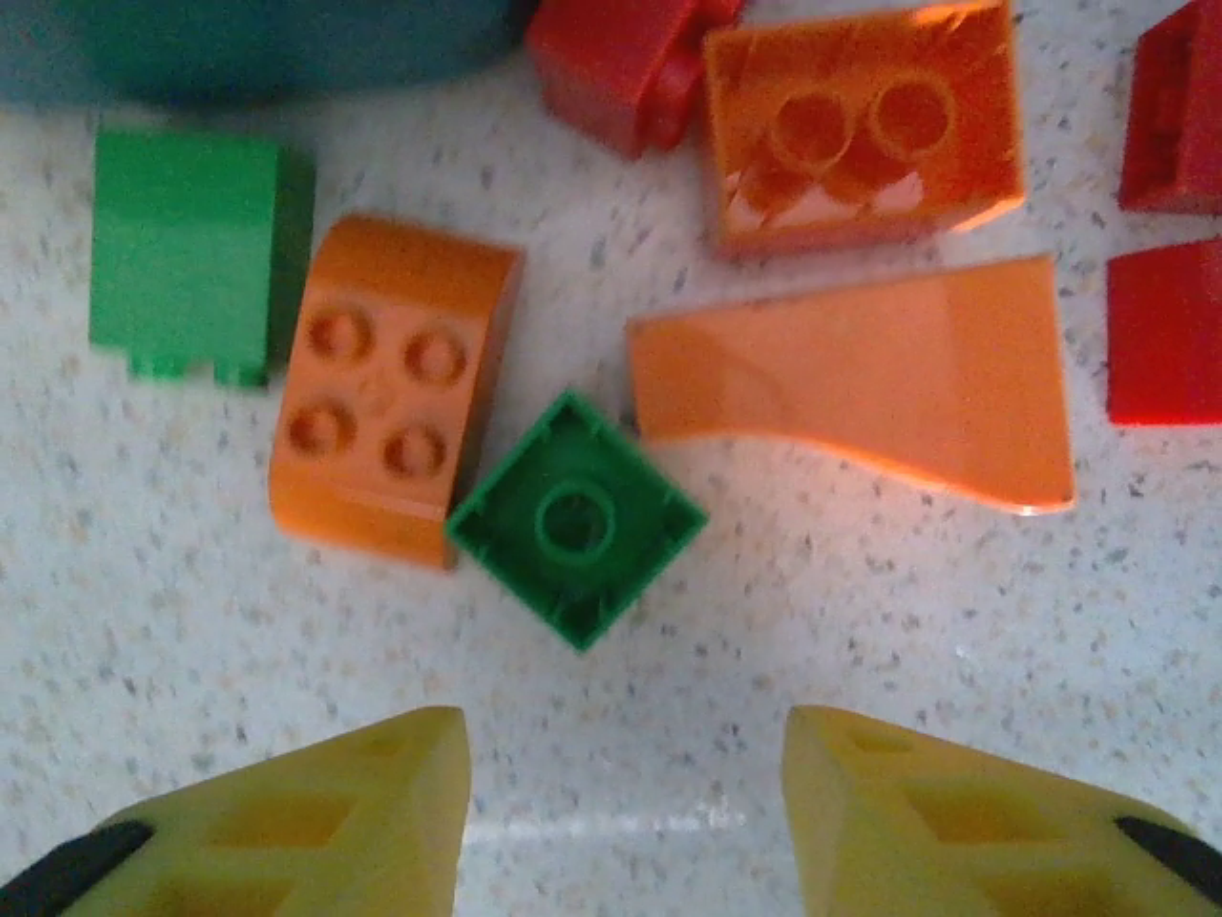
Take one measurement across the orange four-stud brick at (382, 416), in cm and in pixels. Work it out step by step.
Physical size ≈ 5.8 cm
Edges: (353, 548), (425, 228)
Apparent size = √((425 − 353)² + (548 − 228)²) = 328 px
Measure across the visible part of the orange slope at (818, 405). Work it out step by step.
Physical size ≈ 6.4 cm
Edges: (636, 423), (1064, 381)
Apparent size = √((1064 − 636)² + (423 − 381)²) = 430 px
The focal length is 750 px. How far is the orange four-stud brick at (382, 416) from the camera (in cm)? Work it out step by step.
Distance from the camera = focal length × physical size / apparent size = 750 × 5.8 / 328 = 13.3 cm
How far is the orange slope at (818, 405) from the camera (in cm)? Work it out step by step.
Distance from the camera = focal length × physical size / apparent size = 750 × 6.4 / 430 = 11.2 cm
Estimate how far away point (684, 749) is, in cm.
14.9
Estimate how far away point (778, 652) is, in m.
0.147
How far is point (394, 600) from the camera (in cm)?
14.7
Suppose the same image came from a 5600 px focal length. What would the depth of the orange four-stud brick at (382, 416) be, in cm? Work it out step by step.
Distance from the camera = focal length × physical size / apparent size = 5600 × 5.8 / 328 = 99.0 cm
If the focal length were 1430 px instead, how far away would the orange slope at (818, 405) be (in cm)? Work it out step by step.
Distance from the camera = focal length × physical size / apparent size = 1430 × 6.4 / 430 = 21.3 cm
